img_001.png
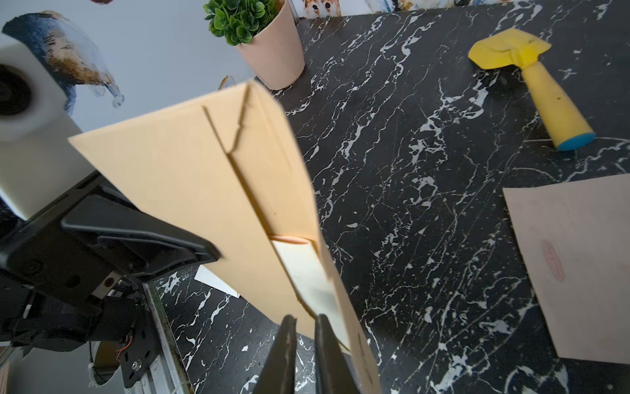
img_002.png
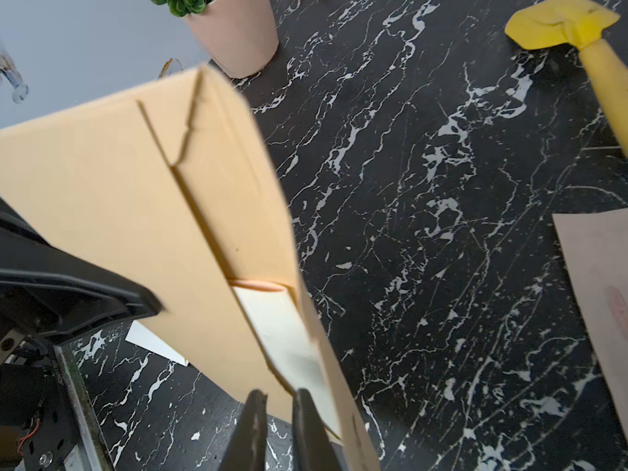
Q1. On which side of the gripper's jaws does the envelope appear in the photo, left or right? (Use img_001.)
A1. Left.

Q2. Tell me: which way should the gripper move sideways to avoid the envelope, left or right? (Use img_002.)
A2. Right.

